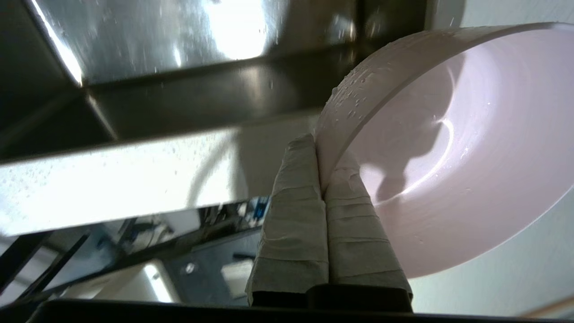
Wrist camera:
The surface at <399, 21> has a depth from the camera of thirty-two centimetres.
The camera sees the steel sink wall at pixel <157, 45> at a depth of forty-seven centimetres.
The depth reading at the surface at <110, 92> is forty-nine centimetres.
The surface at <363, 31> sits forty-three centimetres from the camera.
